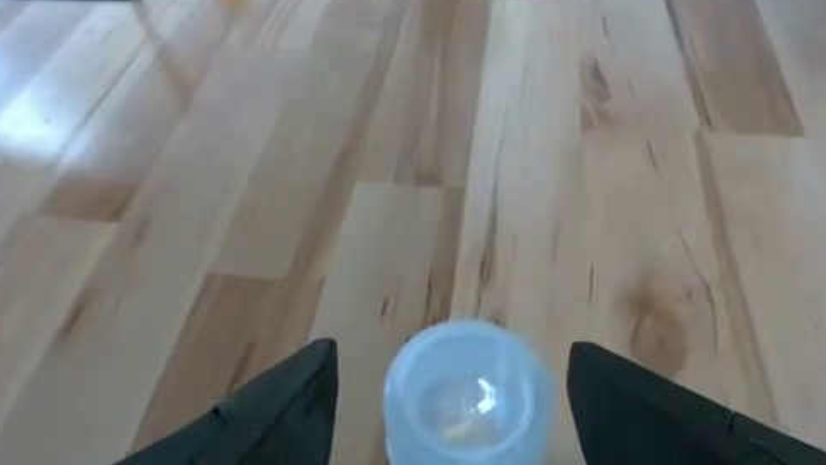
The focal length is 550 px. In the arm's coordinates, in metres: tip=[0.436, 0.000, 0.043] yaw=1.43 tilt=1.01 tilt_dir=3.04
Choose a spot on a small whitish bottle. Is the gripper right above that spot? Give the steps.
Small whitish bottle: at (465, 420)
Spot straight below the gripper: (465, 368)
Error right in the picture ≈ 0.000 m
Error up in the picture ≈ -0.011 m
Picture right, in the arm's axes = (cos(yaw), sin(yaw)) = (cos(1.43), sin(1.43)) = (0.140, 0.990)
Picture up, in the arm's axes = (-sin(yaw), cos(yaw)) = (-0.990, 0.140)
Move = error right · picture right + error up · picture up = 0.000 · (0.140, 0.990) + (-0.011) · (-0.990, 0.140) = (0.011, -0.002) m
New position = tip + move = (0.436, 0.000) + (0.011, -0.002) = (0.447, -0.002) m
Length of the move = √(0.011² + (-0.002)²) = 0.011 m
Lined up (within 0.02 m)? 0.011 < 0.02, so yes
